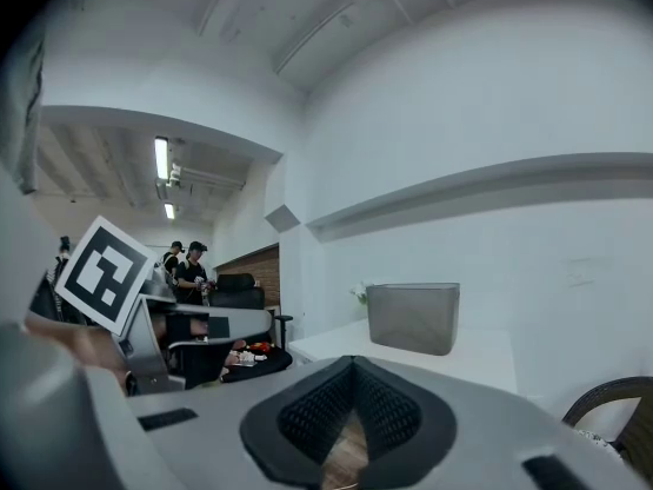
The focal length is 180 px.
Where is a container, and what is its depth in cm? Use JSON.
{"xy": [412, 318], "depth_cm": 59.7}
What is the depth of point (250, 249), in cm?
237.6
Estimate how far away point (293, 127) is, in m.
1.392
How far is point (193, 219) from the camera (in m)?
4.472
